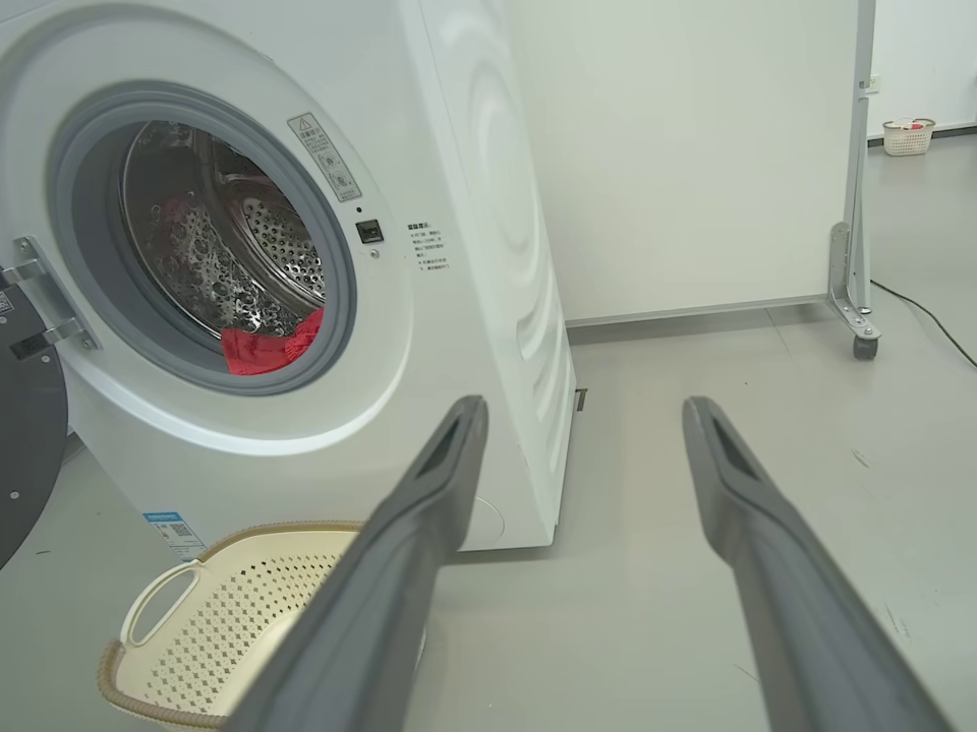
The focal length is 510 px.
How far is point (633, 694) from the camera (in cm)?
47.5
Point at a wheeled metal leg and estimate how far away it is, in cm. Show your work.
Position in the image: (853, 313)
Edge pixels: (830, 234), (865, 359)
Size in pixels = √((865 − 830)² + (359 − 234)²) = 130 px
Real size ≈ 25.0 cm
Depth = focal length × real size ÷ size in pixels = 510 × 25.0 ÷ 130 = 98.1 cm
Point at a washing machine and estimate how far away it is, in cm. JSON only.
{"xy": [251, 110], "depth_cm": 41.1}
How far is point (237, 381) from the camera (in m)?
0.555
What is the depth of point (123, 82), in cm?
40.3
